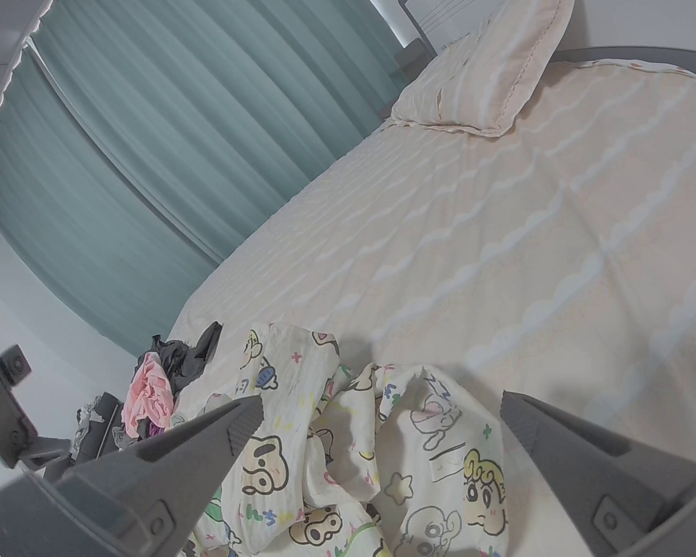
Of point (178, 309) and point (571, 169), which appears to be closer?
point (571, 169)

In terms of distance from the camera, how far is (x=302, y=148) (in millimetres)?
1376

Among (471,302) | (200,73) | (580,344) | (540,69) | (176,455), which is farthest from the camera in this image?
(200,73)

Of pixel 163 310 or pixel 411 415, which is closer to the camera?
pixel 411 415

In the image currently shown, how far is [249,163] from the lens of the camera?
54.38 inches

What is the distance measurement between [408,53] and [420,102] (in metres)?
0.858

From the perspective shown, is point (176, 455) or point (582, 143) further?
point (582, 143)

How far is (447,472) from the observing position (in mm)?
111

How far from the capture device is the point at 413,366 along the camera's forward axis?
156 mm

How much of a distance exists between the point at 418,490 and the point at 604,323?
0.500ft

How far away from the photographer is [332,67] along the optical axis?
1167mm

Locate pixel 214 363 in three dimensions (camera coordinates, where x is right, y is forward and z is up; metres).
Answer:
(-0.287, 0.499, -0.179)

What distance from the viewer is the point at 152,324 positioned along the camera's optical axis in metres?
1.831

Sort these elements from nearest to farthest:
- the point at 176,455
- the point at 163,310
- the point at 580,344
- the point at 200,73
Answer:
the point at 176,455, the point at 580,344, the point at 200,73, the point at 163,310

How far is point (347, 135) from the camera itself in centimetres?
137.6

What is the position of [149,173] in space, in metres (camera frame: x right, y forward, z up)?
(-1.259, 1.310, 0.638)

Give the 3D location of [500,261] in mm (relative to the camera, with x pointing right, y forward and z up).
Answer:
(132, 198, 15)

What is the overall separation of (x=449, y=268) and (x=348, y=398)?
15.1cm

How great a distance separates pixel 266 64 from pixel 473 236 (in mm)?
1519

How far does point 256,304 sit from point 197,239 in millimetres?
1342

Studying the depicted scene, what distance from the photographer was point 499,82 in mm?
327

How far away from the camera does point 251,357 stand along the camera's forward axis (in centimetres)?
19.4

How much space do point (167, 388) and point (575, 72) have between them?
1.158 metres
